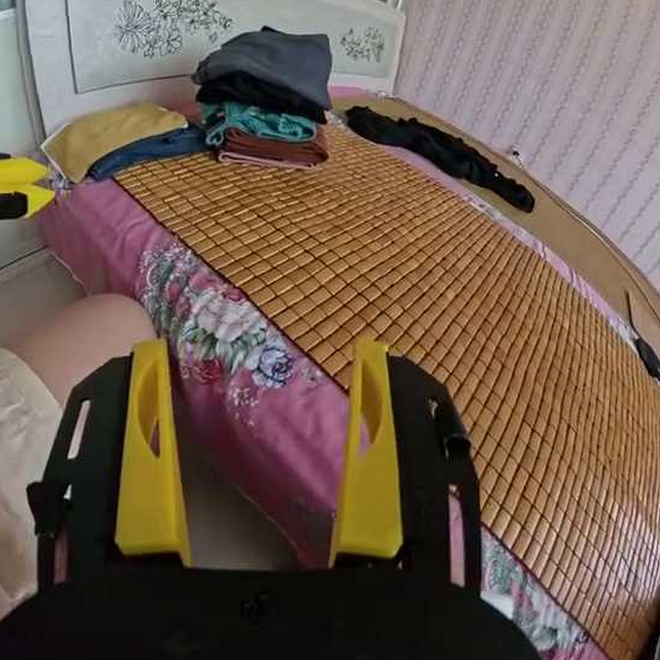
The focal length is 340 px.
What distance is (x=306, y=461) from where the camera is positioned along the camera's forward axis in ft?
1.336

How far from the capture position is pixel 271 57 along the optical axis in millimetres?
644

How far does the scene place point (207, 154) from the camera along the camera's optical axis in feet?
2.462

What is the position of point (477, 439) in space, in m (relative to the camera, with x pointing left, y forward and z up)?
(-0.220, 0.468, -0.155)

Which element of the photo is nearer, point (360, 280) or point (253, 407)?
point (253, 407)

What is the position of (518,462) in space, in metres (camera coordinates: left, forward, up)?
(-0.297, 0.468, -0.196)

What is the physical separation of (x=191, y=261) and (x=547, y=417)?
675 mm

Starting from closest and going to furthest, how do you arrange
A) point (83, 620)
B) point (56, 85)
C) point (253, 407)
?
point (83, 620) → point (253, 407) → point (56, 85)

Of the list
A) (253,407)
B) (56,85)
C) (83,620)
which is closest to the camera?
(83,620)

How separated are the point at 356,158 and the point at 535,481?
0.938 meters

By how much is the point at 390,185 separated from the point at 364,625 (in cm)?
99.3

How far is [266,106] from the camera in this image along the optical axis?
2.136 ft

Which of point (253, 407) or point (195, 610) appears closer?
point (195, 610)

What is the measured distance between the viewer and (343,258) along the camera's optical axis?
2.047ft

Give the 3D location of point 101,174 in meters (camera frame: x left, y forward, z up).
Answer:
(0.483, 0.585, 0.350)

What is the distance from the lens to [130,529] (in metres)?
0.053

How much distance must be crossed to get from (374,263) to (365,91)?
1.579m

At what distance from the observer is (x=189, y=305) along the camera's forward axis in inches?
18.51

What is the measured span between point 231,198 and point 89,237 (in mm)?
302

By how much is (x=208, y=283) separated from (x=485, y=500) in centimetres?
50.8

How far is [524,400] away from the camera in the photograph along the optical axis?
554 millimetres

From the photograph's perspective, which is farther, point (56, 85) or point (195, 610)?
point (56, 85)

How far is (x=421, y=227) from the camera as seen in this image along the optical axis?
0.803m
